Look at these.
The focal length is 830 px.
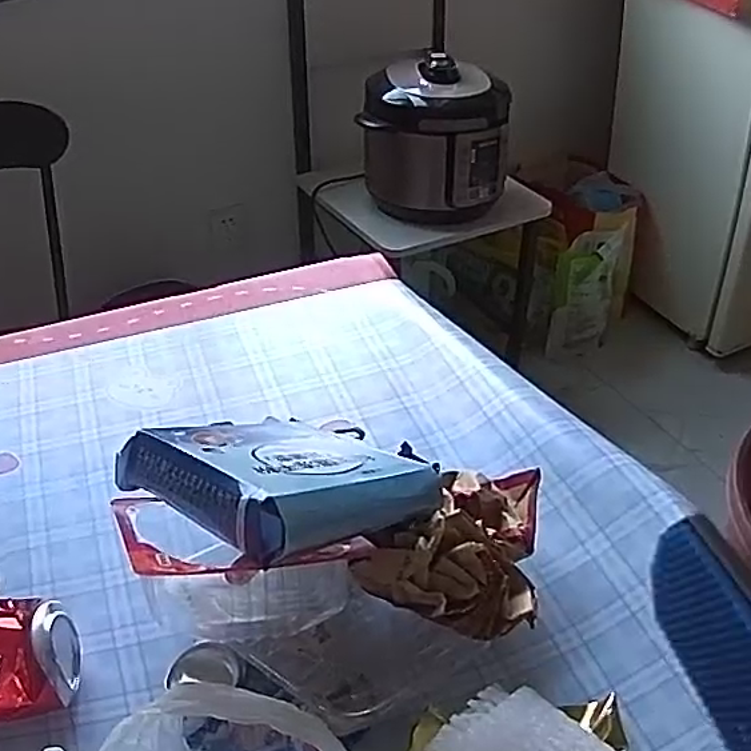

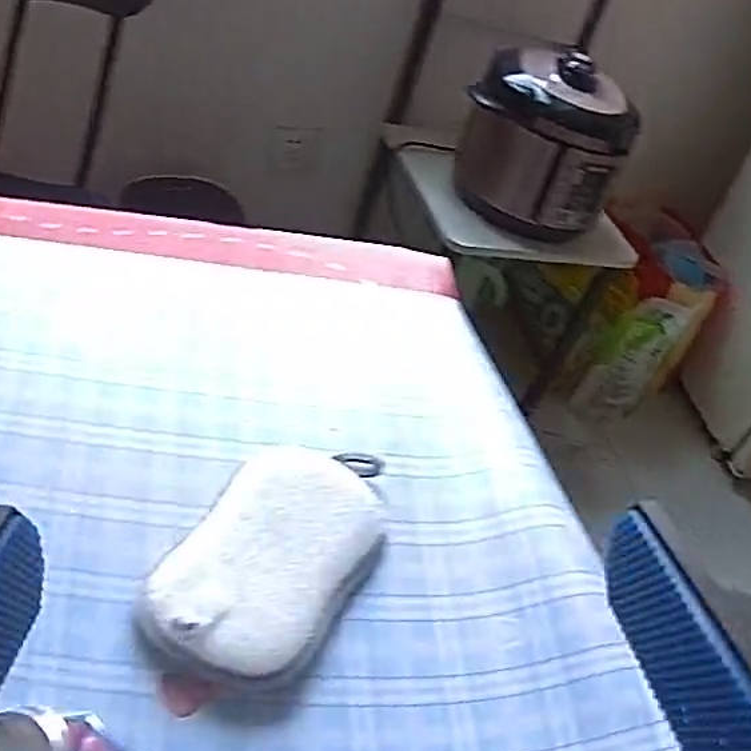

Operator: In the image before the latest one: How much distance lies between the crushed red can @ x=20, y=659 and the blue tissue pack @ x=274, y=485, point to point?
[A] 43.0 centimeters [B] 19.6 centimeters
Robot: [B]
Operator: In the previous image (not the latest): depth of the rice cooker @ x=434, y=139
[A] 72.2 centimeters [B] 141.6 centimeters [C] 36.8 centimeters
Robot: [B]
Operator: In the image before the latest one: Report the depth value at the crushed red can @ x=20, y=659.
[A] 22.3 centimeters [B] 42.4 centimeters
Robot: [B]
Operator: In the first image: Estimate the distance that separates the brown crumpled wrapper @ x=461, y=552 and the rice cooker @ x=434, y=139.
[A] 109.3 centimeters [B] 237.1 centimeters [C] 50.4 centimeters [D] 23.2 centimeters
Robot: [A]
